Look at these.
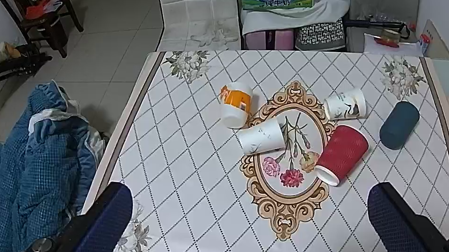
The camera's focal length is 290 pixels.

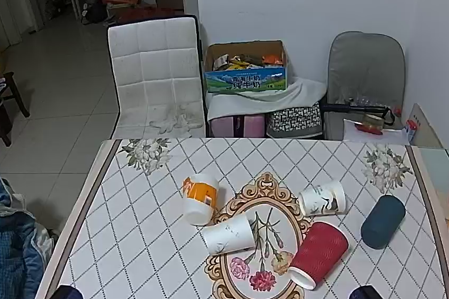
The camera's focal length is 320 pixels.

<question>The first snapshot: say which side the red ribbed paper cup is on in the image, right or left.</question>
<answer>right</answer>
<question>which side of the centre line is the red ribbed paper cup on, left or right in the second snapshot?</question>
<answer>right</answer>
